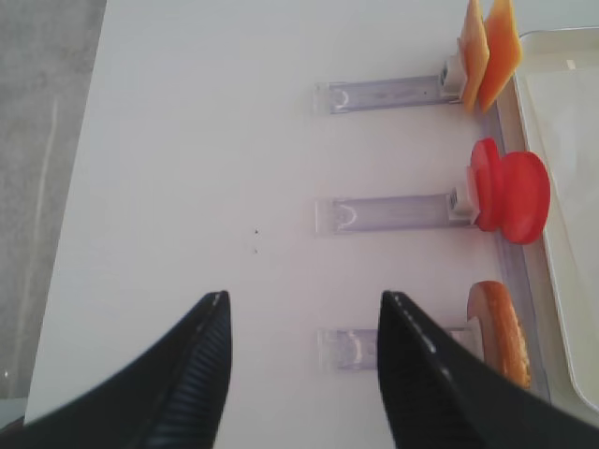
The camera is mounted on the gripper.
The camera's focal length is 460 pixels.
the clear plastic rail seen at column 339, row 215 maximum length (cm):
13.0
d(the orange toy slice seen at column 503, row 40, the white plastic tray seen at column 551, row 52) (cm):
10.9
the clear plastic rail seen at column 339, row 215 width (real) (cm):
3.2
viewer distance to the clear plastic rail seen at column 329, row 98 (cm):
50.4
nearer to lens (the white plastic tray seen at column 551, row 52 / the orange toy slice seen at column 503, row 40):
orange toy slice
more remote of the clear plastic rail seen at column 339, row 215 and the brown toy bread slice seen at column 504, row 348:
clear plastic rail
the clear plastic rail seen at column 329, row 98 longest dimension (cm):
13.6
